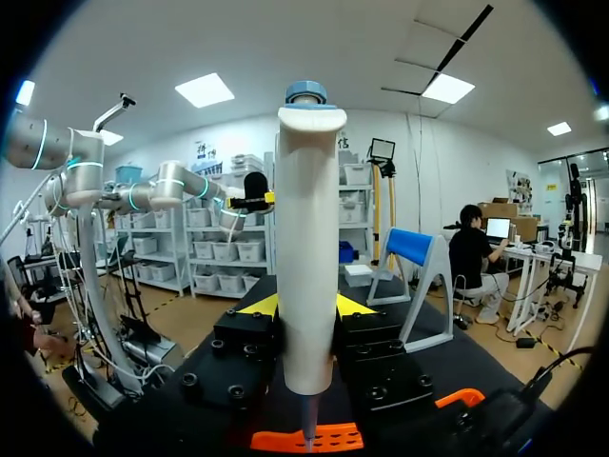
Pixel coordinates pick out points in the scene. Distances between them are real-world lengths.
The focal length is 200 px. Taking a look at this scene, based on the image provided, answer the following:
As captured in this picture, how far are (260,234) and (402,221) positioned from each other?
1988mm

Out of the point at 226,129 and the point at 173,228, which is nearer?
the point at 173,228

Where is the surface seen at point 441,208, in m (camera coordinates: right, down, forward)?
(2.037, -0.219, 2.602)

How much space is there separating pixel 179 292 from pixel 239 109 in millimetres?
2825

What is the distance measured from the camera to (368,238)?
2.603m

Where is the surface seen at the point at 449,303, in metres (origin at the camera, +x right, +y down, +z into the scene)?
(0.317, 0.182, 0.343)

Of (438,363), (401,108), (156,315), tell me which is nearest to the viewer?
(438,363)

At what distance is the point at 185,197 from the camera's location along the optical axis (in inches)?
90.15

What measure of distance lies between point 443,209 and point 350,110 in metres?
2.076

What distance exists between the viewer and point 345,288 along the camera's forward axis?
822mm

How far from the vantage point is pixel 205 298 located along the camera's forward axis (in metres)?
2.313

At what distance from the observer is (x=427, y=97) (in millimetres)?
2015

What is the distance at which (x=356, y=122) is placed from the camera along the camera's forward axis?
2.626 metres

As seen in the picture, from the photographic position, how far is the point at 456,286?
51.08 inches

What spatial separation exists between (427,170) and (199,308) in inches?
144.40

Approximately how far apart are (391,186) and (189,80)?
8.868ft

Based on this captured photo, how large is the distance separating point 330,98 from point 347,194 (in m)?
1.364

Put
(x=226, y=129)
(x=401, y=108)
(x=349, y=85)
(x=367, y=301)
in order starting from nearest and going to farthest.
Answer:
(x=367, y=301) → (x=349, y=85) → (x=401, y=108) → (x=226, y=129)

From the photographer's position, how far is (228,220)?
27.01 inches

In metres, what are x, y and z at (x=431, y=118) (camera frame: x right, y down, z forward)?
(2.044, -1.723, 2.552)

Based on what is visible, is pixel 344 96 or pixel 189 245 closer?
pixel 344 96

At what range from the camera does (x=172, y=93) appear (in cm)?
169.0

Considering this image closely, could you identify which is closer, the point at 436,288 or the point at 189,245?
the point at 436,288
